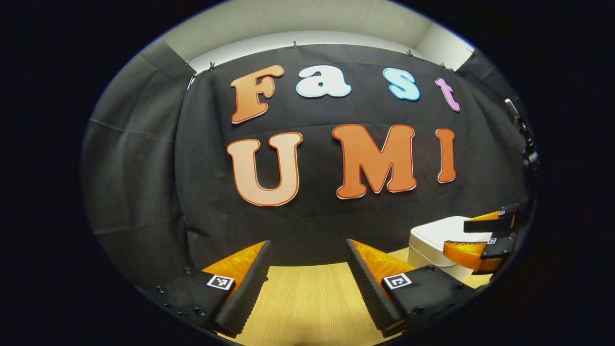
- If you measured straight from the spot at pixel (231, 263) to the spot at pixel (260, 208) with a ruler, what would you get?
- around 20.1 inches
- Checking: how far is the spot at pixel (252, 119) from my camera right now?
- around 22.9 inches
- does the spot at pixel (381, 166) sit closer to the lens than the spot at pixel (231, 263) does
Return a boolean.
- false
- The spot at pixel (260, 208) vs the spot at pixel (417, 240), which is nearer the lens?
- the spot at pixel (417, 240)
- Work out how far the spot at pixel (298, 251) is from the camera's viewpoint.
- around 23.0 inches
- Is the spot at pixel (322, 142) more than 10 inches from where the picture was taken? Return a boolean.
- true
